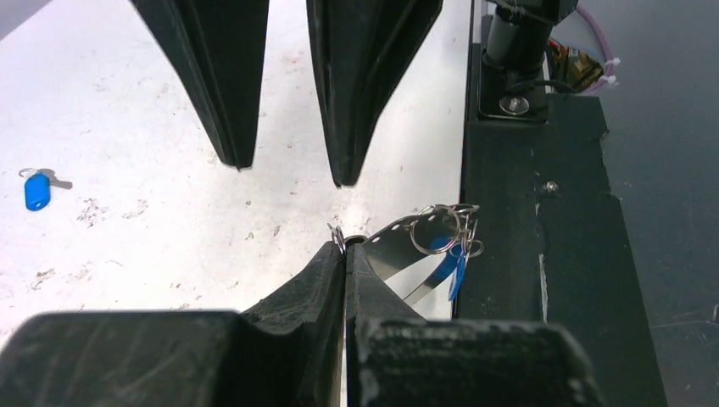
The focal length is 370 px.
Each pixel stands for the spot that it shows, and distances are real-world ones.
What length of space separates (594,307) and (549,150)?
0.157m

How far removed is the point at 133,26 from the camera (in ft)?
1.822

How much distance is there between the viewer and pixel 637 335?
257 millimetres

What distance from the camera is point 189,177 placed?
373 mm

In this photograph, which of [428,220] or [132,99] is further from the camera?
[132,99]

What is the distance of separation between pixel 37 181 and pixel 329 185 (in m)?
0.308

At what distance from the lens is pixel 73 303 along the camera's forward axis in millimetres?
302

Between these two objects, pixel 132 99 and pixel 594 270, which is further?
pixel 132 99

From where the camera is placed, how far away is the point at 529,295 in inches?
11.00

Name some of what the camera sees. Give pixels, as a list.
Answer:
- blue key (459, 275)
- keyring (415, 231)

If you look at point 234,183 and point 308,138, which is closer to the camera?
point 234,183

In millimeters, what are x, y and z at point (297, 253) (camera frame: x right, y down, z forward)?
(-52, 39, 315)

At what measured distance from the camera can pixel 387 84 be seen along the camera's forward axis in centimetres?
13.3

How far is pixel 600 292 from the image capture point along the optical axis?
0.276m

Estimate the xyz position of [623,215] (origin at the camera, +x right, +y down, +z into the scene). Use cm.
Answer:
(22.9, 0.7, 31.2)

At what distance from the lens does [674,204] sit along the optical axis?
0.314 meters

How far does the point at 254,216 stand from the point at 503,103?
0.925 ft

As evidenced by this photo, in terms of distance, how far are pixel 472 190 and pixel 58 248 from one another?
1.270 ft
